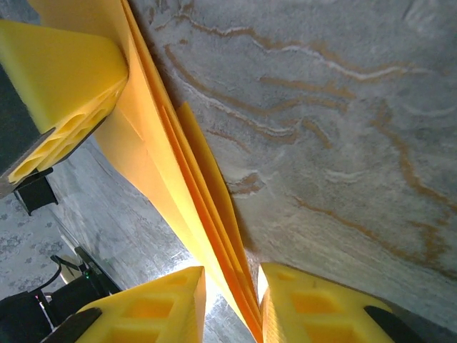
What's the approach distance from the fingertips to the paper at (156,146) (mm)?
39 millimeters
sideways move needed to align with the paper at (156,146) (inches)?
left: 1.2 inches
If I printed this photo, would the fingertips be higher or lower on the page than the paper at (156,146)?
lower
